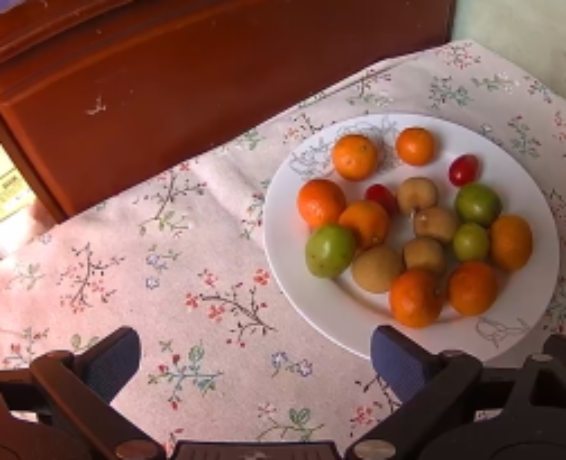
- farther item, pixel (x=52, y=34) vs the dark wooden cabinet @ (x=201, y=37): the dark wooden cabinet @ (x=201, y=37)
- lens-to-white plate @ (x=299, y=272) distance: 23.9 cm
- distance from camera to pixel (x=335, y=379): 21.2 cm
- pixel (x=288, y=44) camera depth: 30.2 cm
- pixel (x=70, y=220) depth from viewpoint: 29.0 cm
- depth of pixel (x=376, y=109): 32.8 cm
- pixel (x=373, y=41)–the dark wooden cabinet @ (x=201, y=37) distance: 17.6 cm
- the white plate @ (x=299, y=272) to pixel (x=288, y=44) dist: 18.5 cm
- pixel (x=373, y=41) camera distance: 35.0 cm
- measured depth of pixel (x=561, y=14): 27.6 cm
